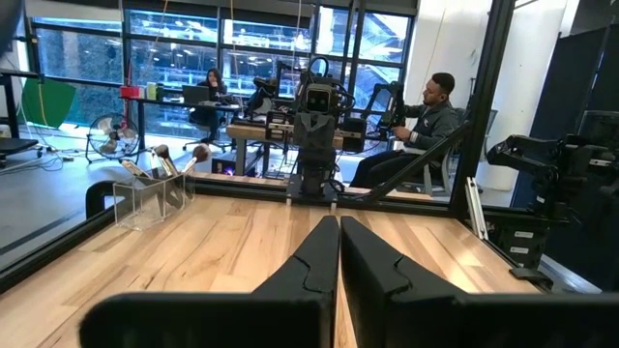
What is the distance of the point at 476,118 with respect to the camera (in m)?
0.71

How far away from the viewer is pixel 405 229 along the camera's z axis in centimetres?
67.6

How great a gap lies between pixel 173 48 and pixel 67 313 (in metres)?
4.58

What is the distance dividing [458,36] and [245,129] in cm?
335.1

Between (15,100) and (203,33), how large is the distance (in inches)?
89.59

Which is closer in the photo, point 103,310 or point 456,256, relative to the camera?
point 103,310

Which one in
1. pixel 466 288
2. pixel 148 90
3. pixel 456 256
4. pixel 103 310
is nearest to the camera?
pixel 103 310

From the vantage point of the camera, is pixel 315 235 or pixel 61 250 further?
pixel 61 250

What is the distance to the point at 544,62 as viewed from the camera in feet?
11.00

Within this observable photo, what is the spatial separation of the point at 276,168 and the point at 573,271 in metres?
2.58

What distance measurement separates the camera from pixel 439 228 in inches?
27.45

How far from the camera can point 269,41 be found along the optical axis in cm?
418.0

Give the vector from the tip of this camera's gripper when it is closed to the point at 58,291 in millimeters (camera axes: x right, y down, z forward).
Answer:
(-315, 119, 264)

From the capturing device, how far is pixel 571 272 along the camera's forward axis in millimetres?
2227

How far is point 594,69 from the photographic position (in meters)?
2.18

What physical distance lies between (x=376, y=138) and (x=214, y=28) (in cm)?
306.2

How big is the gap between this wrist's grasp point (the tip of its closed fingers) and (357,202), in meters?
0.66

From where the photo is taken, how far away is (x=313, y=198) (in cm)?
74.9

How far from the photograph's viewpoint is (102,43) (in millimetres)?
4194

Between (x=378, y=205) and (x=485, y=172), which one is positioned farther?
(x=485, y=172)

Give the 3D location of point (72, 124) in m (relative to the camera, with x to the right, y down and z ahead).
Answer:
(-3.306, -0.729, 4.278)

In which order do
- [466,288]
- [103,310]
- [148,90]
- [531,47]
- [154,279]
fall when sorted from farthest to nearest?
[148,90] → [531,47] → [466,288] → [154,279] → [103,310]

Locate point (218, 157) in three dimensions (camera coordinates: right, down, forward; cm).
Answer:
(-80.1, -17.1, 268.7)

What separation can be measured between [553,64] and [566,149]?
2500mm

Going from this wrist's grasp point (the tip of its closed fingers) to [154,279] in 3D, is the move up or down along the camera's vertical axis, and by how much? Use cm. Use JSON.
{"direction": "down", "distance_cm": 11.9}

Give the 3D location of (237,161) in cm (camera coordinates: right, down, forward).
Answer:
(-49.4, -10.0, 209.4)

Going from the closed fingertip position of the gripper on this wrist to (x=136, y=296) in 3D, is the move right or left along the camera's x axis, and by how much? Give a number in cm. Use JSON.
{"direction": "left", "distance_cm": 3.0}
